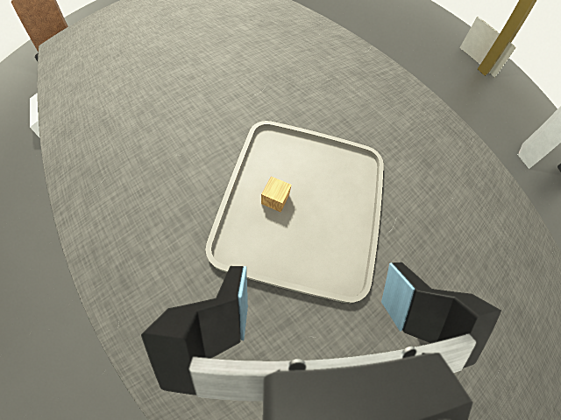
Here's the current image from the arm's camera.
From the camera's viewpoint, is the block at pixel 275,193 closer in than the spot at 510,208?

yes

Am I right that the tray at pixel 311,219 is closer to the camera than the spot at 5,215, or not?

yes

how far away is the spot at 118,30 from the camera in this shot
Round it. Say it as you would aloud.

forty-nine centimetres

